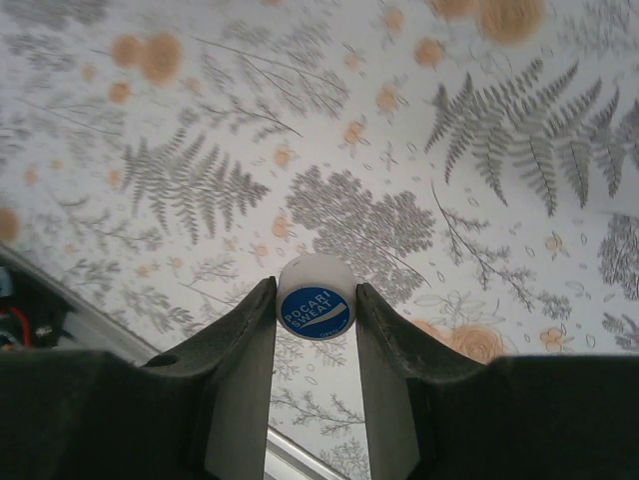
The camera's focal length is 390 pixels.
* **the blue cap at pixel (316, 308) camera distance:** 13.6 cm
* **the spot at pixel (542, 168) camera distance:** 26.7 cm
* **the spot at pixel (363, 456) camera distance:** 32.2 cm
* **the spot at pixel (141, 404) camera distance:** 4.4 cm
